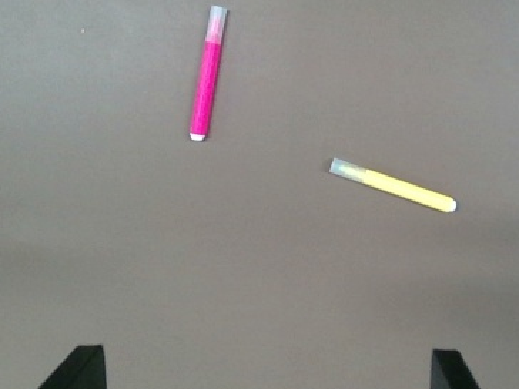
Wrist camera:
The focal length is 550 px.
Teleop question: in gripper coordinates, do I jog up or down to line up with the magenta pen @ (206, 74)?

up

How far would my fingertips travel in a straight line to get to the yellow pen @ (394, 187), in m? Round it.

0.41 metres

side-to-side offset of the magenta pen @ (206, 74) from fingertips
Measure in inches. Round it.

4 inches left

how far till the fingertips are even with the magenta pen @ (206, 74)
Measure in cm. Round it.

40 centimetres

